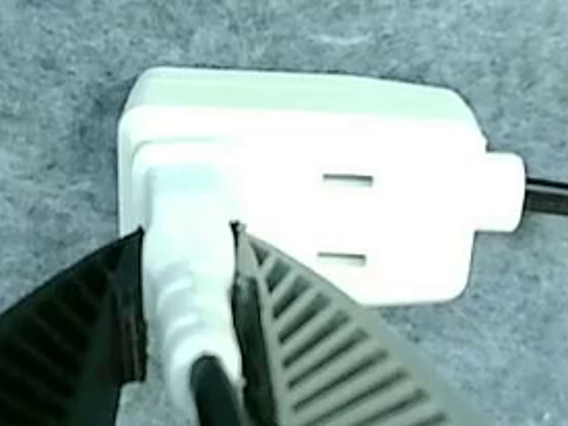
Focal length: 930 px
Camera-to-pixel (418, 25) range, in cm? Just the number.
=> 10.3
Camera distance of pixel (459, 40), in cm? Just the number.
=> 10.4
Please estimate how far pixel (418, 25) lies from pixel (459, 40). I need it in cm. Just the number.
=> 0.5
What depth would a depth sensor at the camera report for pixel (376, 5), in cm? Just the number.
=> 10.2
Guess how far pixel (494, 110) is from the lens. I need it in cm. Just the number.
=> 10.9
How far is pixel (436, 271) from me, looking through this camera, in cm? Just the number.
=> 12.6
